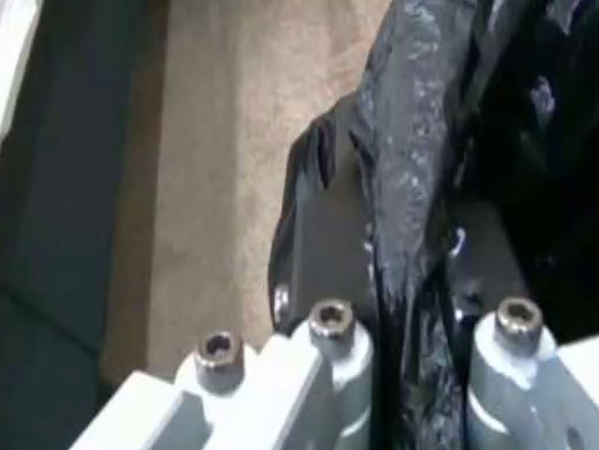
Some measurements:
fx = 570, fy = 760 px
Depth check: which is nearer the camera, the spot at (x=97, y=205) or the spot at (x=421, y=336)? spot at (x=421, y=336)
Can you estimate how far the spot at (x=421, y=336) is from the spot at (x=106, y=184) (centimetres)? 52
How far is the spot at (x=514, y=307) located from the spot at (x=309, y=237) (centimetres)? 4
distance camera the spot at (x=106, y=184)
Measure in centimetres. 57
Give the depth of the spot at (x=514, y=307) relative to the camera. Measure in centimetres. 9
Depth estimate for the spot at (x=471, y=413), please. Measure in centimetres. 9
